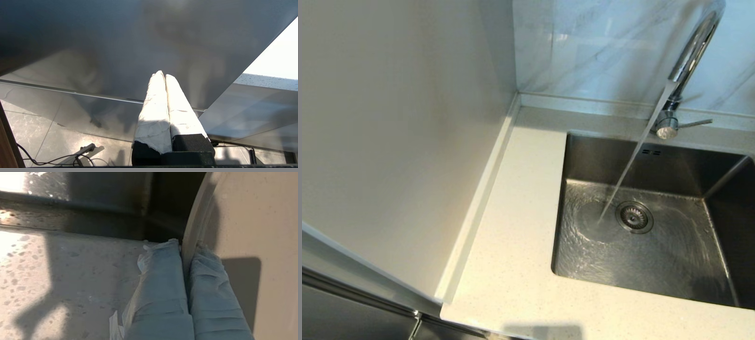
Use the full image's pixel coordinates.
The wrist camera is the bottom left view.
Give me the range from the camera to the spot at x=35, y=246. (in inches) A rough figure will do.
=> Around 10 inches.
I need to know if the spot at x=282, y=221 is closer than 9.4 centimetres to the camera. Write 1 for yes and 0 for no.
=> 0
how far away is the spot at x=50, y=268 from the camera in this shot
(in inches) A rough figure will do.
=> Around 10 inches.
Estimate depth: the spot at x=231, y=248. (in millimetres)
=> Around 128 millimetres.
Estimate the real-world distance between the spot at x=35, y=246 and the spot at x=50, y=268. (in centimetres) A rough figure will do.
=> Around 2 centimetres.
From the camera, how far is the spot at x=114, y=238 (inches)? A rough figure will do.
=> Around 11 inches.
